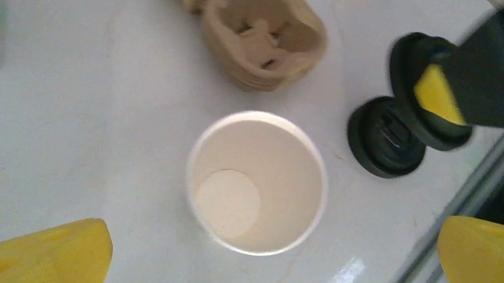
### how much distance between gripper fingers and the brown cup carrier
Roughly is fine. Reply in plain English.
The gap is 28cm.

